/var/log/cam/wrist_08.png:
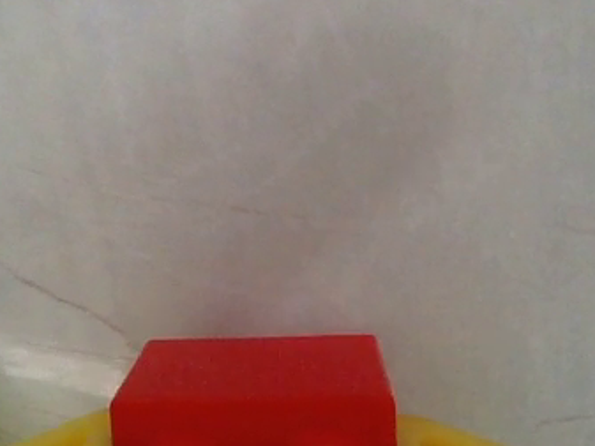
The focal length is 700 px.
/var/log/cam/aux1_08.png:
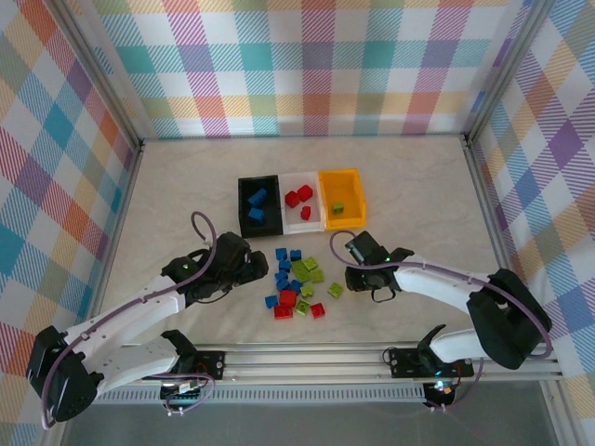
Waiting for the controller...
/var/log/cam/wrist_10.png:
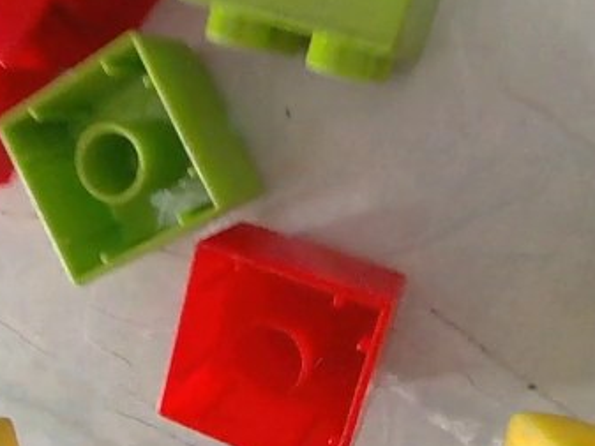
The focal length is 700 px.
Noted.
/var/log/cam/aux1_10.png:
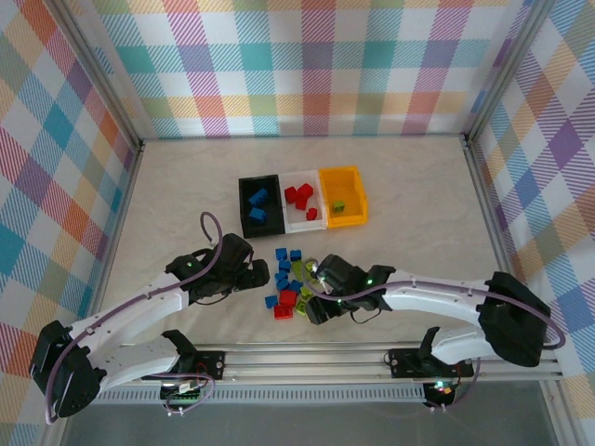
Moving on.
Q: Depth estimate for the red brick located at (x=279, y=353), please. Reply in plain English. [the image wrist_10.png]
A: It's 11.5cm away.
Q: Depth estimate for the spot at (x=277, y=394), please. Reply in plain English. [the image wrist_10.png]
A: That's 11.4cm.
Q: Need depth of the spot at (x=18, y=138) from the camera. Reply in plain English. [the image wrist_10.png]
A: That's 11.5cm.
